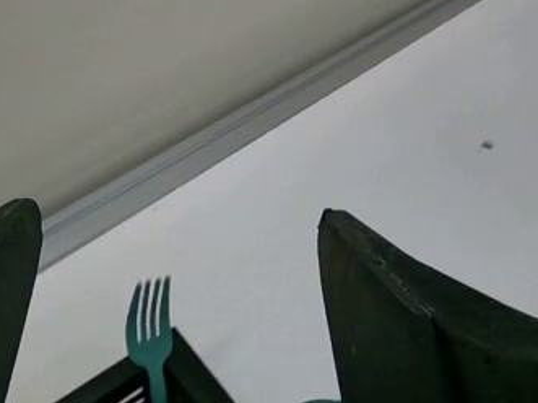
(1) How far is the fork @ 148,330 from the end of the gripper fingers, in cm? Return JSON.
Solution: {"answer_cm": 17.3}
